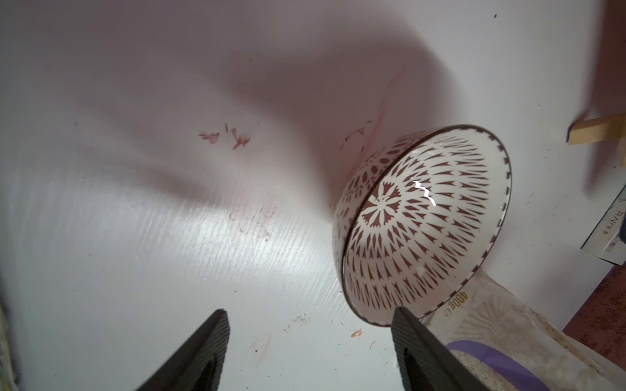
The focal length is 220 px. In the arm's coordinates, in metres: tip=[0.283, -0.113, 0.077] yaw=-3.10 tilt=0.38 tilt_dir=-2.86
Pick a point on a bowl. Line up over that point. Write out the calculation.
Bowl: at (423, 223)
Spot straight below the gripper: (276, 236)
Offset right in the image ≈ 0.108 m
Offset up in the image ≈ 0.000 m
Image right, in the arm's axes = (cos(yaw), sin(yaw)) = (cos(-3.10), sin(-3.10)) = (-0.999, -0.042)
Image up, in the arm's axes = (-sin(yaw), cos(yaw)) = (0.042, -0.999)
Move = offset right × image right + offset up × image up = 0.108 × (-0.999, -0.042) + 0.000 × (0.042, -0.999) = (-0.108, -0.005) m
Target = tip + move = (0.283, -0.113) + (-0.108, -0.005) = (0.175, -0.118) m
Length of the move = √((-0.108)² + (-0.005)²) = 0.108 m
Already lined up (within 0.02 m)? 0.108 ≥ 0.02, so no
